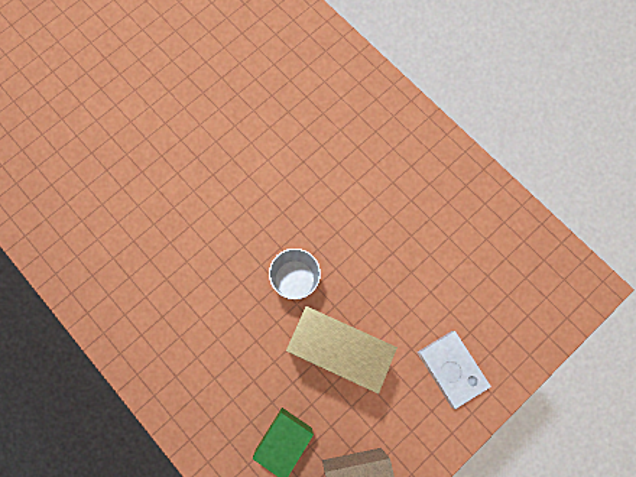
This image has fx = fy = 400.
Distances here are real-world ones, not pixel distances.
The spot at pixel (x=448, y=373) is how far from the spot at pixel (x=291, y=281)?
Around 29.3 centimetres
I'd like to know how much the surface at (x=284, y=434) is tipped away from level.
Around 0 degrees
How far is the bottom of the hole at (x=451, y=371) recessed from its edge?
Around 0.5 centimetres
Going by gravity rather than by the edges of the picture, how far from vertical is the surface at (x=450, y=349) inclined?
Around 90 degrees
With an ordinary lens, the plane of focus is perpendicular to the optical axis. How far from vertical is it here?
Around 75 degrees
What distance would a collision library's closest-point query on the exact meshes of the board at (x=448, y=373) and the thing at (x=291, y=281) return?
Around 19.7 centimetres
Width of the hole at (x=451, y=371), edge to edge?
Around 3.4 centimetres
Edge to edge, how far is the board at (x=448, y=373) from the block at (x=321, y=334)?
Around 6.3 centimetres
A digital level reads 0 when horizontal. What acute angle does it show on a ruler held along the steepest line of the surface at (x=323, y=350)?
Around 0 degrees
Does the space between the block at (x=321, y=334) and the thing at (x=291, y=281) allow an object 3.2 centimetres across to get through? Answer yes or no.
No
